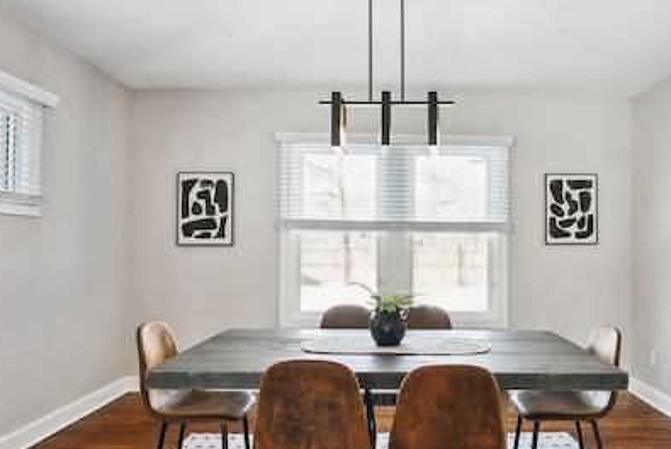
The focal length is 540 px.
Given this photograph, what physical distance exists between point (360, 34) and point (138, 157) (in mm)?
2289

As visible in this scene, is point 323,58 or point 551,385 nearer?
point 551,385

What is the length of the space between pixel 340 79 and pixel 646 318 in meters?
3.08

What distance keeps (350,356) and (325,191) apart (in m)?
2.42

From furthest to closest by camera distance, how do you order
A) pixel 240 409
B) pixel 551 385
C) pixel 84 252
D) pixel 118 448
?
pixel 84 252 → pixel 118 448 → pixel 240 409 → pixel 551 385

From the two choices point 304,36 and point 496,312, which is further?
point 496,312

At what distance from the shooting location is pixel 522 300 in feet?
14.3

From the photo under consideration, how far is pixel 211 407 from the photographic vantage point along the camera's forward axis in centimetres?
254

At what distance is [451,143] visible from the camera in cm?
444

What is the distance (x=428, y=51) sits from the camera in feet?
11.9

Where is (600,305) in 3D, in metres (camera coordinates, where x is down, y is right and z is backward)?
(0.68, 2.24, -4.32)

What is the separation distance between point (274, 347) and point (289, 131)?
2.48 m

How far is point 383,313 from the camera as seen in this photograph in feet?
8.10

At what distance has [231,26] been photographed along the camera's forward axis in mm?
3388

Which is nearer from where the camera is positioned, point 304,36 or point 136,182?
point 304,36

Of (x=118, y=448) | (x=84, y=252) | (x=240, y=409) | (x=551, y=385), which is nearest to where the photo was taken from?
(x=551, y=385)

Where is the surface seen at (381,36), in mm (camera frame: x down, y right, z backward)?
(-1149, 296, -3400)

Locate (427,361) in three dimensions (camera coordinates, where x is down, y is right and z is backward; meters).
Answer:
(0.55, 0.37, -2.14)

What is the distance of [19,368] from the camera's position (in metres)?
3.41

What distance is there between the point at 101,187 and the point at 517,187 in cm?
324

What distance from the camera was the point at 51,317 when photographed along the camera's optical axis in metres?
3.72

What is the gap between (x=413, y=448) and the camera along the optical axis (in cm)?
179

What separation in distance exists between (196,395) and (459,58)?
2680mm
